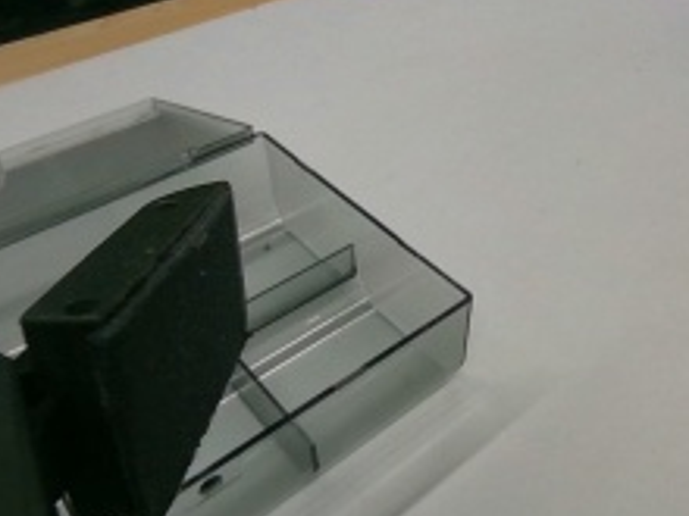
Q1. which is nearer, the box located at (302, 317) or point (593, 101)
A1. The box located at (302, 317).

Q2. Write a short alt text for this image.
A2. A black gripper finger by an open transparent compartment box on a light tabletop.

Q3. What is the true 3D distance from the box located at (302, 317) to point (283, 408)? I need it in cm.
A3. 4.2 centimetres.

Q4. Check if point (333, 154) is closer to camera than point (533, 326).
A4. No.

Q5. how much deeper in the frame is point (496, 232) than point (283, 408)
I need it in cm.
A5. 6.8 centimetres.

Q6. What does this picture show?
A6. An open, see-through box with dividers inside sits on a pale surface, with a dark gripper finger in front of it.

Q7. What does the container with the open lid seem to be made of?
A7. Clear, slightly tinted plastic

